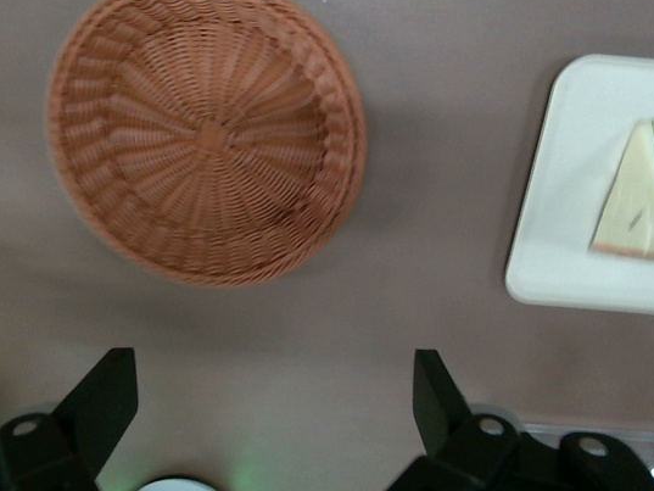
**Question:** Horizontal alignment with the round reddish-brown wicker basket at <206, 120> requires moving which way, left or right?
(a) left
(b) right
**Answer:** (a)

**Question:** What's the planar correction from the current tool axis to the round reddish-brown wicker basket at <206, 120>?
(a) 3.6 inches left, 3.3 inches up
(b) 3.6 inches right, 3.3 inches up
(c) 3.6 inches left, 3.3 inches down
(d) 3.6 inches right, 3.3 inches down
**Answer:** (a)

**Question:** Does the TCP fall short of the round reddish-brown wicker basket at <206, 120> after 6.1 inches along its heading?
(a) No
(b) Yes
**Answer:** (b)

